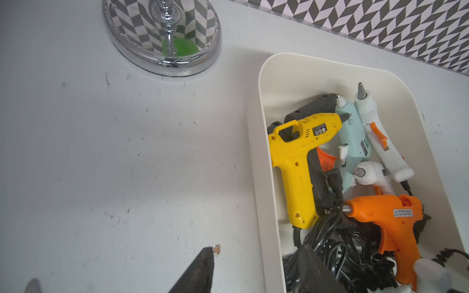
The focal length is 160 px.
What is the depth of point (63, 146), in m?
0.18
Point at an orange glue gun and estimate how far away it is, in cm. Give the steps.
Position in the image: (394, 213)
Opposite edges: (379, 247), (422, 214)
Size in pixels = √((422 - 379)² + (247 - 214)²) = 54 px
True size ≈ 7.0 cm
Distance from the camera = focal length · true size / size in pixels = 160 · 7.0 / 54 = 20.7 cm
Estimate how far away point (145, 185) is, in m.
0.19
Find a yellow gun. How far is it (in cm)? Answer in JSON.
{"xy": [320, 126], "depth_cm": 20.7}
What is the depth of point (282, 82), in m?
0.25
